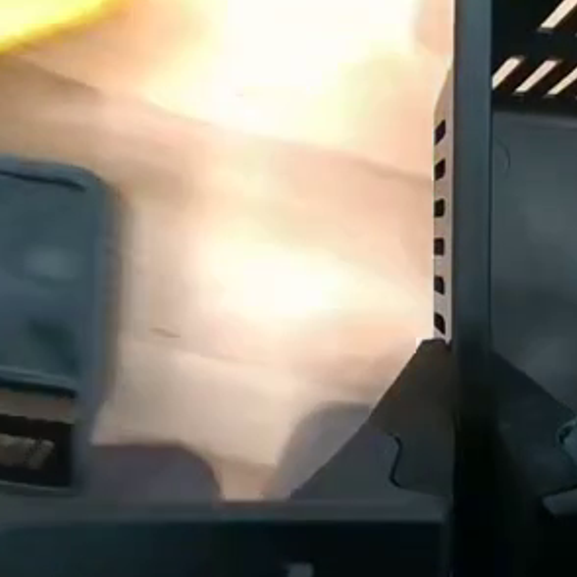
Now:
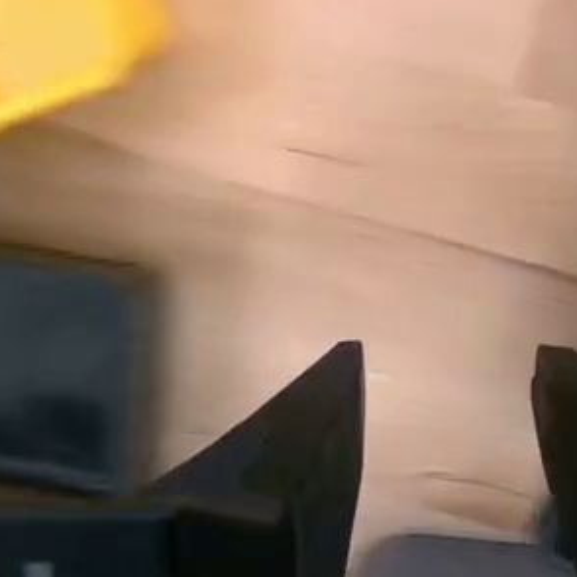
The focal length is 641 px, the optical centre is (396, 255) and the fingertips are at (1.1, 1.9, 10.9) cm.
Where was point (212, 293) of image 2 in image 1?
[161, 209]
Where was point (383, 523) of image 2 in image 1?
[307, 405]
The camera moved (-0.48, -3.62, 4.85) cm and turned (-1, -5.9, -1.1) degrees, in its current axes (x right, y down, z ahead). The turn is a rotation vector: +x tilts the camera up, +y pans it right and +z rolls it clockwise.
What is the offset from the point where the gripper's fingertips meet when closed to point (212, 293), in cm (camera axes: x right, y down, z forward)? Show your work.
Match in image 1: (161, 209)
Lens distortion: small
Corrected for the turn = (161, 209) rotated by (1, 5.9, 1.1) degrees = (234, 196)
Parallax in y = 196 - 293 = -97 px
Pixels from centre = 196 - 255 = -59 px
Depth = (focal length * move down - pixels from centre * move ahead) / parallax = (641 * (-3.62) - (-59) * 4.85) / (-97) = (-2320.42 - (-286.15)) / (-97) = -2034.27 / (-97) = 21.0 cm
Right of the camera = (x - centre x) * depth / focal length = (212 - 396) * 21.0 / 641 = -6.0 cm
Down from the camera = (y - centre y) * depth / focal length = (293 - 255) * 21.0 / 641 = 1.2 cm
Offset = (right, down, depth) - fingertips = (-6.0, 1.2, 21.0) - (1.1, 1.9, 10.9) = (-7.1, -0.7, 10.1) cm
Between the fingers? no
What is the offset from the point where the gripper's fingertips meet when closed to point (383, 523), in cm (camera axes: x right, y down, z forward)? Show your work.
Match in image 1: (307, 405)
Lens distortion: small
Corrected for the turn = (307, 405) rotated by (1, 5.9, 1.1) degrees = (371, 391)
Parallax in y = 391 - 523 = -132 px
Pixels from centre = 391 - 255 = 136 px
Depth = (focal length * move down - pixels from centre * move ahead) / parallax = (641 * (-3.62) - 136 * 4.85) / (-132) = (-2320.42 - 659.6) / (-132) = -2980.02 / (-132) = 22.6 cm
Right of the camera = (x - centre x) * depth / focal length = (383 - 396) * 22.6 / 641 = -0.5 cm
Down from the camera = (y - centre y) * depth / focal length = (523 - 255) * 22.6 / 641 = 9.4 cm
Offset = (right, down, depth) - fingertips = (-0.5, 9.4, 22.6) - (1.1, 1.9, 10.9) = (-1.6, 7.5, 11.7) cm
Between the fingers? no
